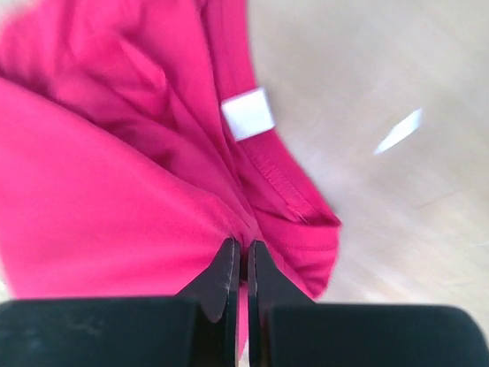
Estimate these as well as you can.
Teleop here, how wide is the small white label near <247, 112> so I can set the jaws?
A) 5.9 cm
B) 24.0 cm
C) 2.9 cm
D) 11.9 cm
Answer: C
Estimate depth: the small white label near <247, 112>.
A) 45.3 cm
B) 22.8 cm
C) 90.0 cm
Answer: B
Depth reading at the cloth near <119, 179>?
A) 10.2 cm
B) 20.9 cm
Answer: B
